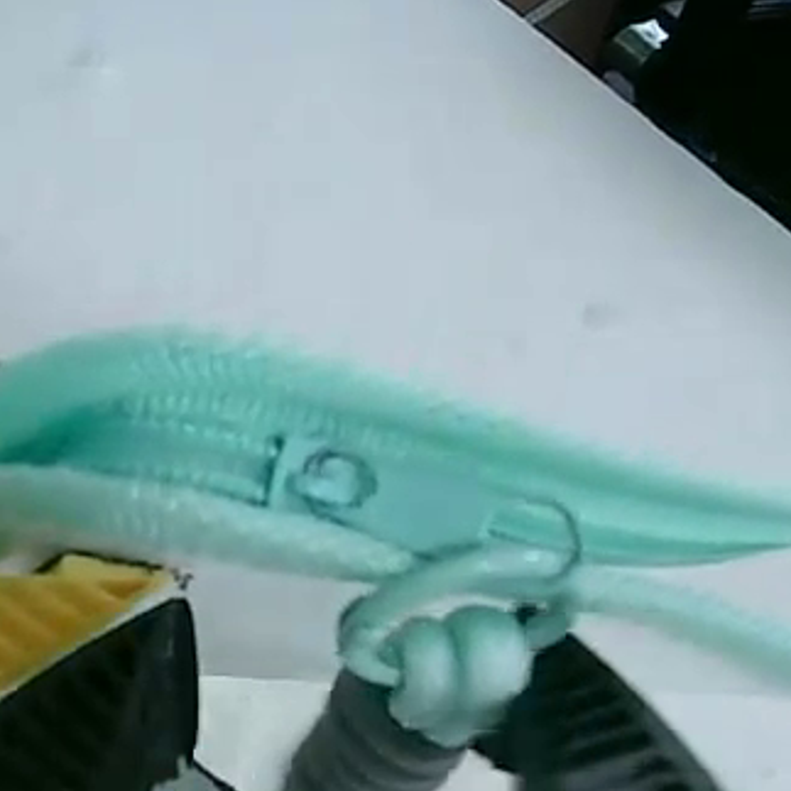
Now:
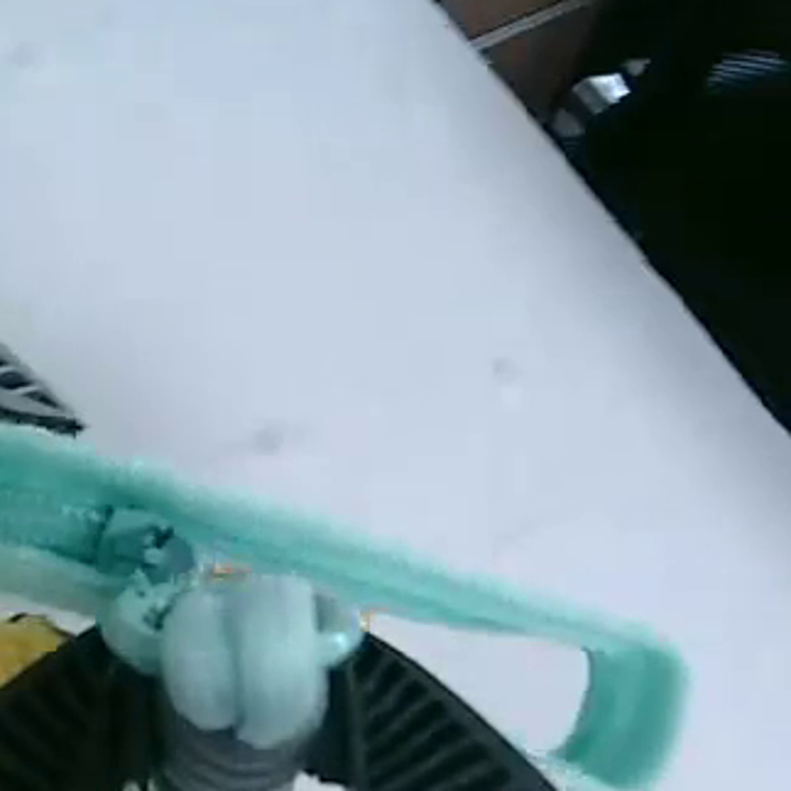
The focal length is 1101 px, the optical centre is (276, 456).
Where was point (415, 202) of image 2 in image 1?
[463, 170]
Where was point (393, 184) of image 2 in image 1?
[437, 157]
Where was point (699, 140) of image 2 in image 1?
[755, 71]
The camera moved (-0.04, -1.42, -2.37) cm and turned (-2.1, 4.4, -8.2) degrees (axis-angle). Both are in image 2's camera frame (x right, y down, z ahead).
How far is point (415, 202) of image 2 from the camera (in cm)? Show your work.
In image 1: (463, 170)
Lens distortion: small
Without the rotation = (463, 170) rotated by (2.1, -4.4, 8.2) degrees = (420, 154)
Disparity in y = 154 − 202 = -48 px
Pixels from centre = 154 − 456 = -302 px
Depth = (focal length × move down − pixels from centre × move ahead) ÷ disparity = (1101 × (-1.42) − (-302) × (-2.37)) ÷ (-48) = (-1563.42 − 715.74) ÷ (-48) = -2279.16 ÷ (-48) = 47.5 cm
